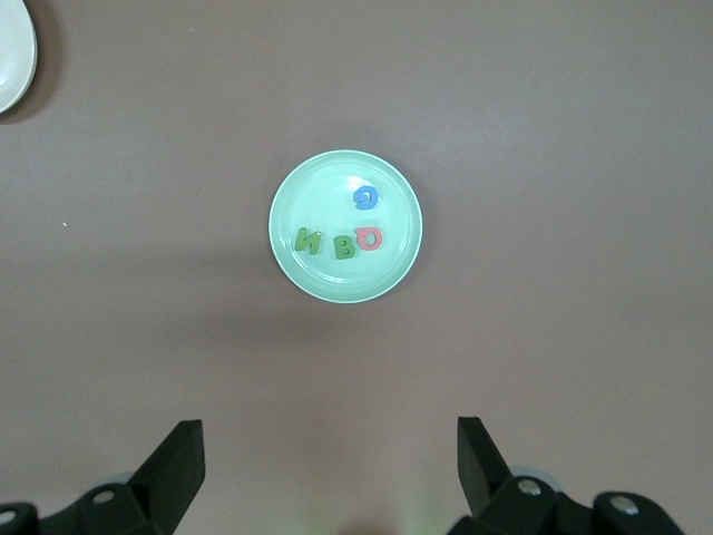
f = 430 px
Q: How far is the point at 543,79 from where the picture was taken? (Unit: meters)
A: 0.539 meters
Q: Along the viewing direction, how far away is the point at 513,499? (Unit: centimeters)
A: 10.0 centimeters
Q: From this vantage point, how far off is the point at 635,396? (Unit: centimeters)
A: 61.4 centimeters
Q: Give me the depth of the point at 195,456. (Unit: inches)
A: 5.6 inches
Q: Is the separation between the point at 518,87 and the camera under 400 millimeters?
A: No
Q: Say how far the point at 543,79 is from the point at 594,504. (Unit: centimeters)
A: 55.7 centimeters
